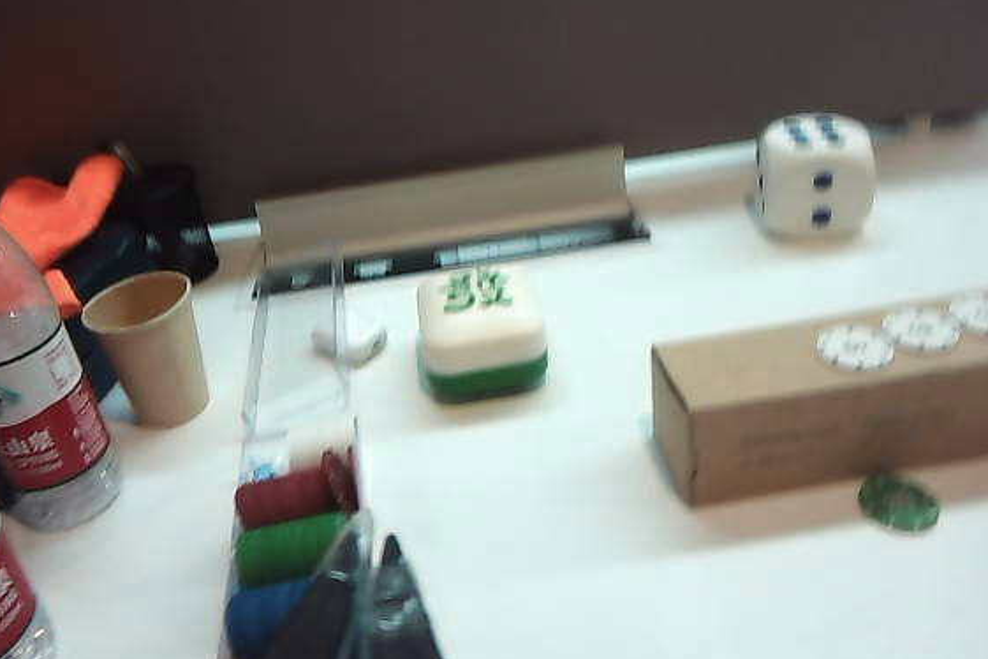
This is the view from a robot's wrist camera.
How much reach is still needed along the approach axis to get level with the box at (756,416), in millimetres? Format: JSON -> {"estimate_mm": 265}
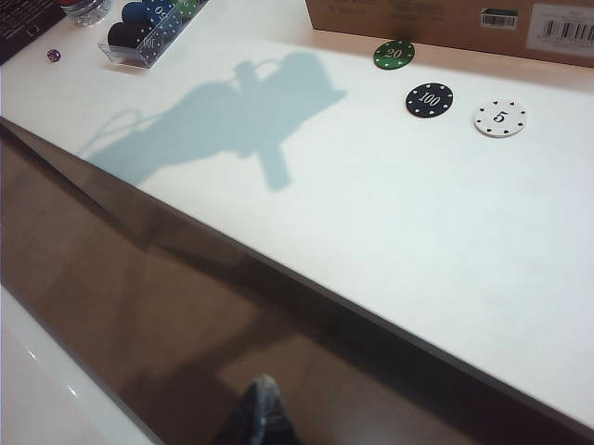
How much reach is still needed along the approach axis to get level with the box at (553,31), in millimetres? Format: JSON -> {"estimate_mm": 300}
